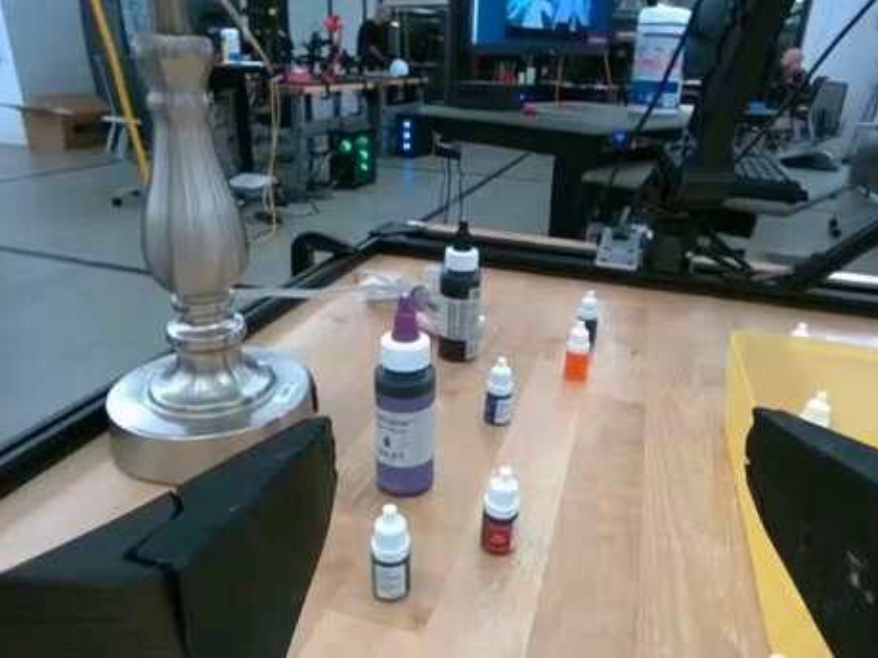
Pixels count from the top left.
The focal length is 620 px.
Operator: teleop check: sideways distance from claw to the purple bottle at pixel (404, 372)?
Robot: left: 5.1 centimetres
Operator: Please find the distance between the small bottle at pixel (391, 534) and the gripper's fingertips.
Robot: around 19.6 centimetres
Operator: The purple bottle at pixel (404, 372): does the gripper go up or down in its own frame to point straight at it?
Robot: down
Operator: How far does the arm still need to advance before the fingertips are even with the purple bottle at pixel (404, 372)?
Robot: around 20.5 centimetres
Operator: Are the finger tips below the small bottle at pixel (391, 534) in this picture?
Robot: no
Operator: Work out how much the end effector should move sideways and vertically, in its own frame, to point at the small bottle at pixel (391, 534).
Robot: left: 5.1 centimetres; down: 13.3 centimetres
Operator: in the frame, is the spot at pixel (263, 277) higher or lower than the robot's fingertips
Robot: higher
